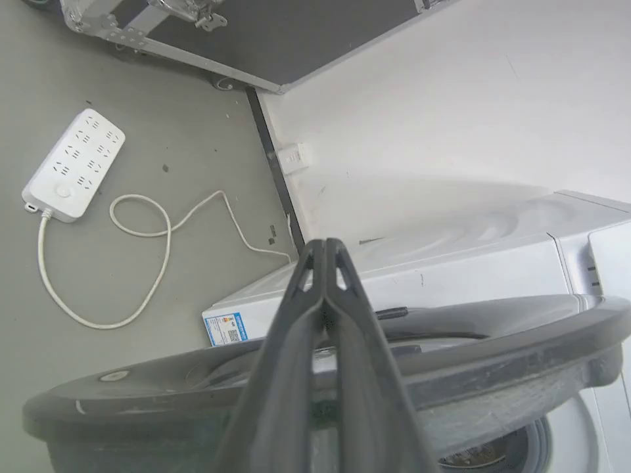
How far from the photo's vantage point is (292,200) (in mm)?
1244

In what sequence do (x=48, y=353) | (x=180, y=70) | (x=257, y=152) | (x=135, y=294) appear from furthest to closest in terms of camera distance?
1. (x=257, y=152)
2. (x=180, y=70)
3. (x=135, y=294)
4. (x=48, y=353)

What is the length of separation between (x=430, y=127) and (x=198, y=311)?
2.869 ft

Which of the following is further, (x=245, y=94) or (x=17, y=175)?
(x=245, y=94)

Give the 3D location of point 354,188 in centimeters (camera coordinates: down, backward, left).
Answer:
(-17.1, -115.5, -14.2)

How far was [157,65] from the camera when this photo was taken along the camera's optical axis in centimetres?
85.9

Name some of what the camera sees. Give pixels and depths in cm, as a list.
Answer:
- dark metal-edged case (277, 33): 71.9 cm
- white power strip (75, 163): 61.4 cm
- plain white wall (501, 99): 91.1 cm

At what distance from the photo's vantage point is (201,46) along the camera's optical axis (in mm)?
697

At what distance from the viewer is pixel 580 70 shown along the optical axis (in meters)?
0.812

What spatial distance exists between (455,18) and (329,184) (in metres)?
0.663

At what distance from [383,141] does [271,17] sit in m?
0.558

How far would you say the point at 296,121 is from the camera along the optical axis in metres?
1.230

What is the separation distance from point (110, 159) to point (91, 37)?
310 millimetres

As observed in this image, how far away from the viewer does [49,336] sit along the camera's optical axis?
53.2 cm

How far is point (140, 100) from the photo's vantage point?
2.587ft

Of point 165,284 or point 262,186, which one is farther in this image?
point 262,186

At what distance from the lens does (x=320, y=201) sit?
1.219m

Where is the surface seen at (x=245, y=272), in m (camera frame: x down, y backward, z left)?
(0.105, -0.948, 0.203)
